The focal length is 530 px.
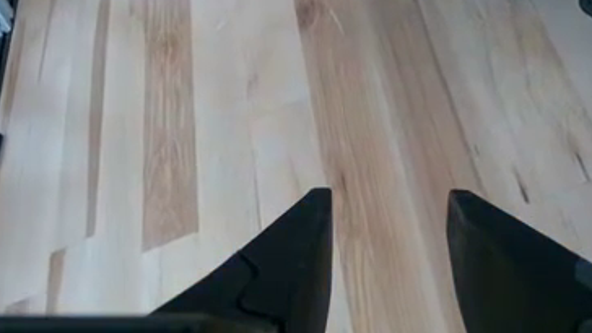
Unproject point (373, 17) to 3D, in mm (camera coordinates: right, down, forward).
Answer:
(46, -88, 304)

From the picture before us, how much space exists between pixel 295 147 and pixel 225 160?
51mm

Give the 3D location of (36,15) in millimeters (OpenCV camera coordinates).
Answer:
(-259, -152, 539)

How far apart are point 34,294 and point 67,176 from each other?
0.086 meters

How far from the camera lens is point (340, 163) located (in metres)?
0.283

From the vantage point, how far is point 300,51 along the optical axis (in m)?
0.327

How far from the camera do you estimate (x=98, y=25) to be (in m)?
0.469

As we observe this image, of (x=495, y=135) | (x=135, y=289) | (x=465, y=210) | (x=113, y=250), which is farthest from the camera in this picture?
(x=113, y=250)

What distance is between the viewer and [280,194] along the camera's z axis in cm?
29.9

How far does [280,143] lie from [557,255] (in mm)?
243

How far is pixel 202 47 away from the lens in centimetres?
38.0

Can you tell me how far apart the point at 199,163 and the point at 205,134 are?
0.065 ft

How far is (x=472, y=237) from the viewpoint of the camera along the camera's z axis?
8.8cm

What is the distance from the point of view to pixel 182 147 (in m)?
0.356

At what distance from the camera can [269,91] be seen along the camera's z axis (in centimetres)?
33.0

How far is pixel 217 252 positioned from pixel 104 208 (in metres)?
0.110

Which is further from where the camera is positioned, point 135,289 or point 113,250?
point 113,250

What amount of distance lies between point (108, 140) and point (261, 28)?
14.4 centimetres

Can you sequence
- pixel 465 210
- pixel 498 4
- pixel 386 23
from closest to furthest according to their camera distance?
1. pixel 465 210
2. pixel 498 4
3. pixel 386 23

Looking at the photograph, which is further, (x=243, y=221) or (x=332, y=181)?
(x=243, y=221)

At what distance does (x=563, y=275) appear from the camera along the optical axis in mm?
67

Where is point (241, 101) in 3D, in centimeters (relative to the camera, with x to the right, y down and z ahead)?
(-3.4, -4.2, 34.0)

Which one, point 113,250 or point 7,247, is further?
point 7,247
